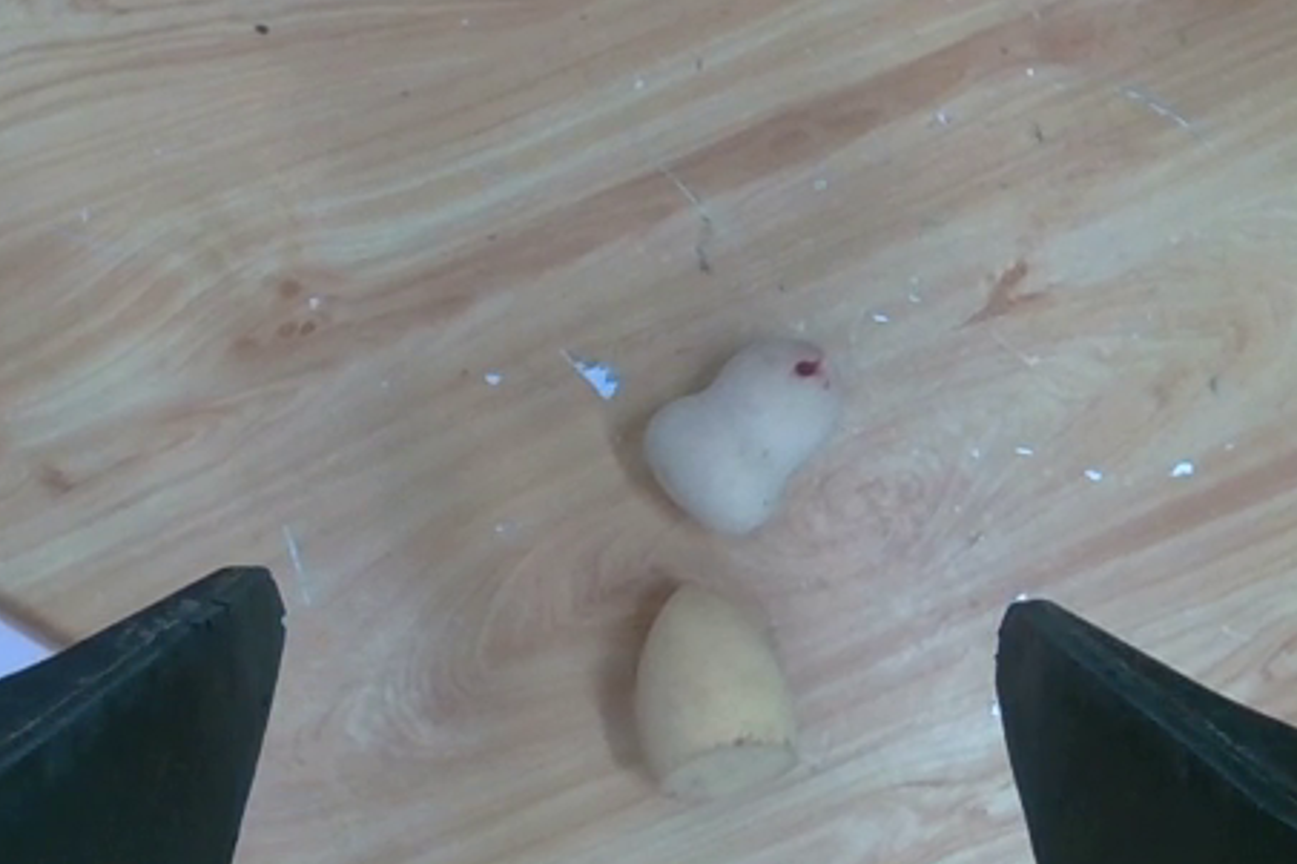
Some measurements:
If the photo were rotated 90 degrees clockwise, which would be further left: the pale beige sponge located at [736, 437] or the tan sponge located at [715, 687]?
the tan sponge
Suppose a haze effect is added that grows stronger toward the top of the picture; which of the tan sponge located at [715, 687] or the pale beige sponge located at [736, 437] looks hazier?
the pale beige sponge
